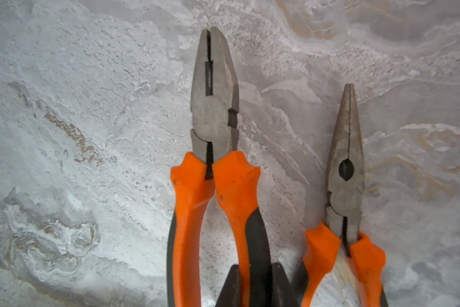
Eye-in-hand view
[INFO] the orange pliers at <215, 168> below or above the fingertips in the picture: above
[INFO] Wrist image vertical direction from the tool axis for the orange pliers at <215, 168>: up
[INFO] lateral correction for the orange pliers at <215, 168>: left 0.020 m
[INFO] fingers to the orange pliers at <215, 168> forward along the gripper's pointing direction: 0.014 m
